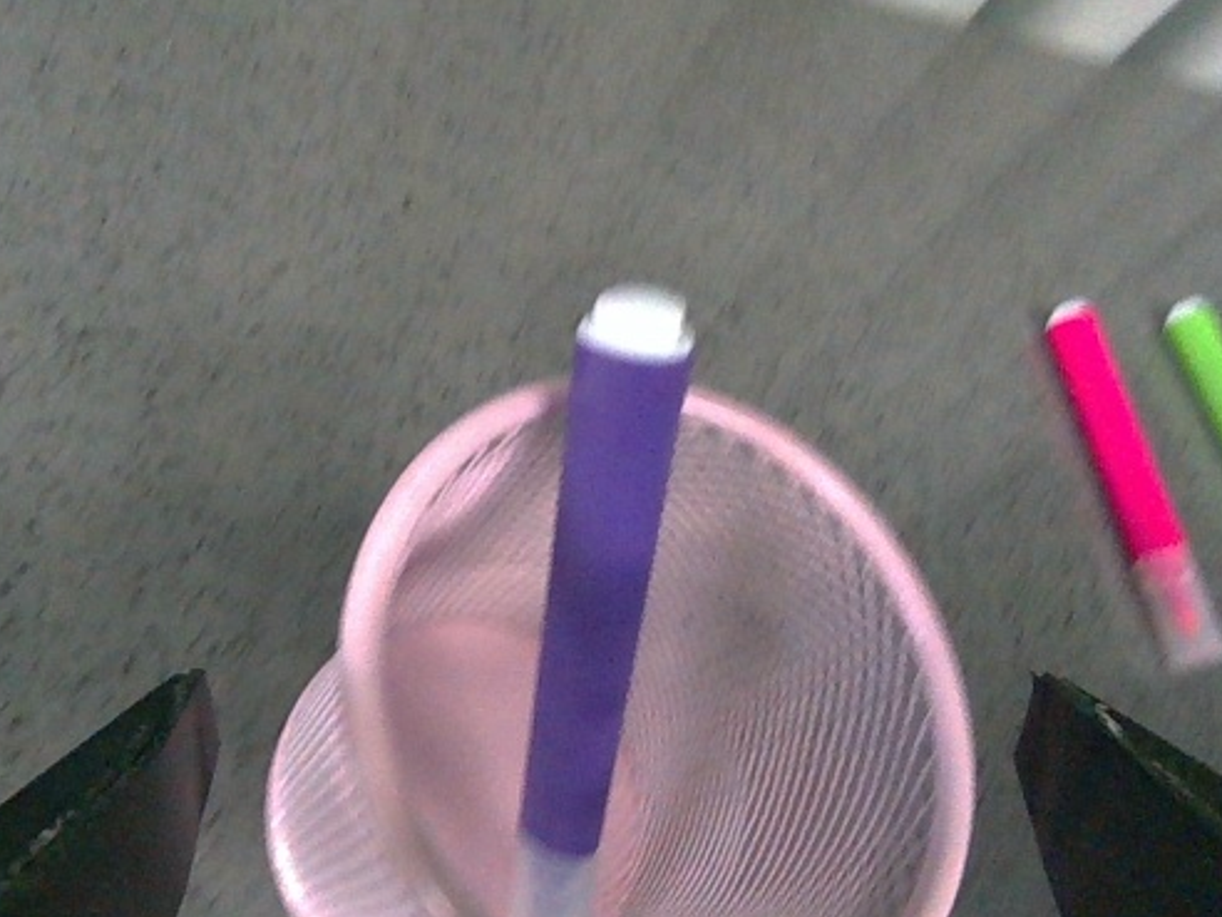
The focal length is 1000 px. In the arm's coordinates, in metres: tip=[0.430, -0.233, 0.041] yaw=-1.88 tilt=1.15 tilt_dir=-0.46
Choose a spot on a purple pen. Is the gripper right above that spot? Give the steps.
Purple pen: at (609, 592)
Spot straight below the gripper: (376, 915)
Offset right in the image ≈ 0.011 m
Offset up in the image ≈ 0.028 m
Image right, in the arm's axes = (cos(yaw), sin(yaw)) = (cos(-1.88), sin(-1.88)) = (-0.304, -0.953)
Image up, in the arm's axes = (-sin(yaw), cos(yaw)) = (0.953, -0.304)
Move = offset right * image right + offset up * image up = 0.011 * (-0.304, -0.953) + 0.028 * (0.953, -0.304) = (0.023, -0.019) m
Goal = tip + move = (0.430, -0.233) + (0.023, -0.019) = (0.453, -0.252) m
Length of the move = sqrt(0.023^2 + (-0.019)^2) = 0.030 m
Lined up (within 0.02 m)? 0.030 >= 0.02, so no
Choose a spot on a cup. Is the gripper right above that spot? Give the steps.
Cup: at (815, 639)
Spot straight below the gripper: (376, 915)
Offset right in the image ≈ 0.051 m
Offset up in the image ≈ 0.031 m
Image right, in the arm's axes = (cos(yaw), sin(yaw)) = (cos(-1.88), sin(-1.88)) = (-0.304, -0.953)
Image up, in the arm's axes = (-sin(yaw), cos(yaw)) = (0.953, -0.304)
Move = offset right * image right + offset up * image up = 0.051 * (-0.304, -0.953) + 0.031 * (0.953, -0.304) = (0.014, -0.058) m
Goal = tip + move = (0.430, -0.233) + (0.014, -0.058) = (0.444, -0.291) m
Length of the move = sqrt(0.014^2 + (-0.058)^2) = 0.060 m
Lined up (within 0.02 m)? 0.060 >= 0.02, so no
